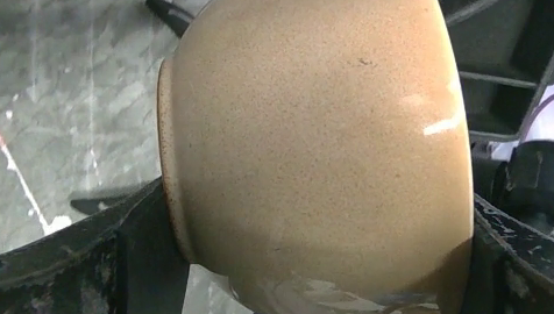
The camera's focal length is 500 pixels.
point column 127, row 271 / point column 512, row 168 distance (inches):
17.7
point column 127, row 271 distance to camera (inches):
4.0
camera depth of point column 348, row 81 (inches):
3.8
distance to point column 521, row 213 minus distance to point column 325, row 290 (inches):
13.6
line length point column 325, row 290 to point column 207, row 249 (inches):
1.1
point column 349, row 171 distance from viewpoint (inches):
3.8
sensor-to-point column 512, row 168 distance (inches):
18.5
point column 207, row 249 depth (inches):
4.5
